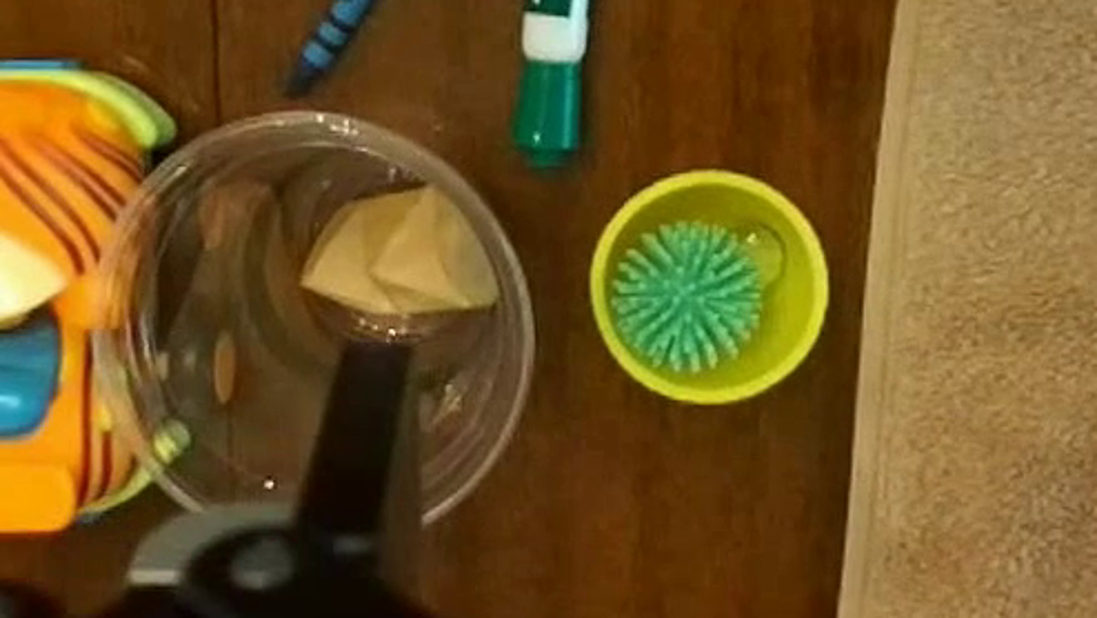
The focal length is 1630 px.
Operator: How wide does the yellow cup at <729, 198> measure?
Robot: 2.3 inches
